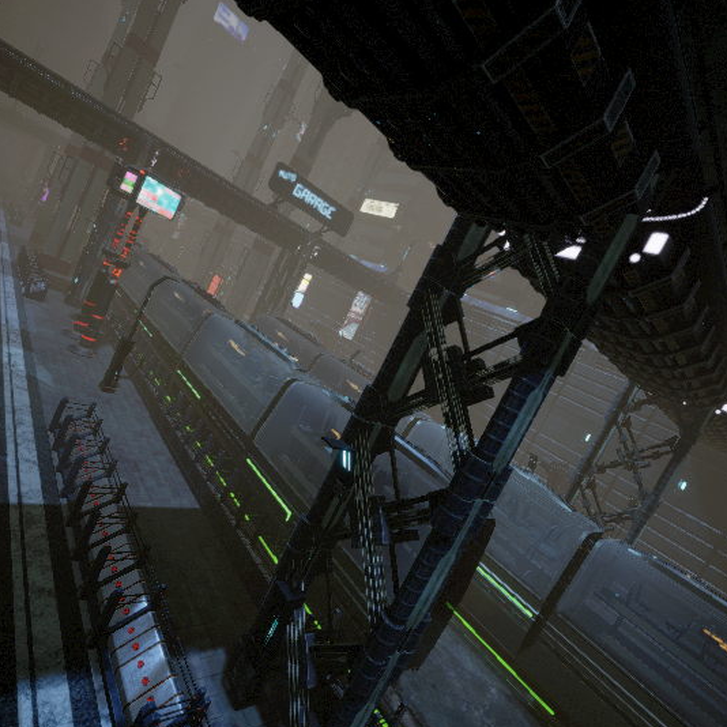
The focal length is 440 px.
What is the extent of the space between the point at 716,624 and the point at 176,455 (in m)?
18.3

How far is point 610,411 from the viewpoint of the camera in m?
17.9

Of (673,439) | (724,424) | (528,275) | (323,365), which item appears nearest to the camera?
(528,275)

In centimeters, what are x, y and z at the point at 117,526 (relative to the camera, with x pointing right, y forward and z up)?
(-596, 1058, -394)

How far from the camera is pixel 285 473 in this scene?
15385 mm

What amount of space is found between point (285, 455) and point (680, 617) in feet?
85.4

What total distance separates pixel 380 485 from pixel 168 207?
17.9 metres

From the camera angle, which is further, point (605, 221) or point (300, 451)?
point (300, 451)

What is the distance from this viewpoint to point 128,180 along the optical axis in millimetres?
20060

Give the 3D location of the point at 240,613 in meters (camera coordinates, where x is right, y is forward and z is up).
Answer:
(-3.04, 10.75, -6.15)

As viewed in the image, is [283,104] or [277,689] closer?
[277,689]

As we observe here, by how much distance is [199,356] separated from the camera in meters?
21.9

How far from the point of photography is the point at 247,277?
45032 millimetres

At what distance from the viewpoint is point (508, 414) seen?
21.6ft

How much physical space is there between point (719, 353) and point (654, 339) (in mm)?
4469

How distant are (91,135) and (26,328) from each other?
12.6 metres

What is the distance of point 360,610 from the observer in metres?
10.8

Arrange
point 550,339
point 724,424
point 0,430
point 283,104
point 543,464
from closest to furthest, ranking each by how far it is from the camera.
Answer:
1. point 550,339
2. point 0,430
3. point 724,424
4. point 543,464
5. point 283,104

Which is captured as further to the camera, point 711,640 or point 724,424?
point 724,424

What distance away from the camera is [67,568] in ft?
31.6

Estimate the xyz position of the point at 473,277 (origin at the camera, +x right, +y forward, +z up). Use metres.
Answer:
(2.15, 8.55, 1.70)

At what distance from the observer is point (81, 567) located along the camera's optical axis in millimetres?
9747

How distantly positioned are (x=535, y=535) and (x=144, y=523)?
12712 mm
